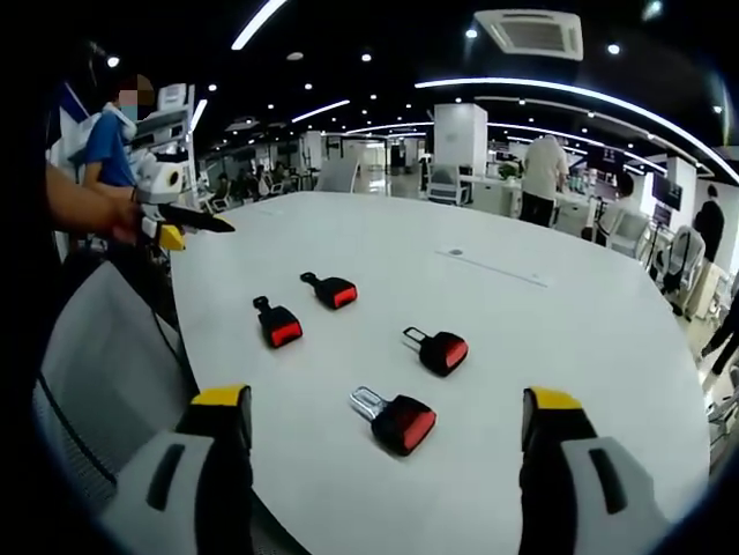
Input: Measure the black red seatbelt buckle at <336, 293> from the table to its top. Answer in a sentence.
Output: As it sits, the black red seatbelt buckle at <336, 293> is 1.2 inches tall.
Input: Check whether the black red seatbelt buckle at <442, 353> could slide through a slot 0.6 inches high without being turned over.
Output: No.
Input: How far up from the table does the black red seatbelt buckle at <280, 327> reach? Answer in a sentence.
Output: In this pose, the height of the black red seatbelt buckle at <280, 327> is 1.2 inches.
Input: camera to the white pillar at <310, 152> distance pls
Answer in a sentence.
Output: The depth of the white pillar at <310, 152> is 237.3 inches.
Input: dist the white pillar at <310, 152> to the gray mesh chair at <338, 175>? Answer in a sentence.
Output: Going straight from the white pillar at <310, 152> to the gray mesh chair at <338, 175> covers 215.3 inches.
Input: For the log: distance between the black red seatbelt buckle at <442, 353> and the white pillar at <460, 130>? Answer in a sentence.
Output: A straight line from the black red seatbelt buckle at <442, 353> to the white pillar at <460, 130> would be 219.6 inches long.
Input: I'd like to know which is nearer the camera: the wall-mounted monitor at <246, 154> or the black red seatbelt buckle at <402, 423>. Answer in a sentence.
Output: In the comparison between the wall-mounted monitor at <246, 154> and the black red seatbelt buckle at <402, 423>, the closer to the camera is the black red seatbelt buckle.
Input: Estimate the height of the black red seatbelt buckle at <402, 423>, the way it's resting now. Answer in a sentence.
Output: As it sits, the black red seatbelt buckle at <402, 423> is 1.2 inches tall.
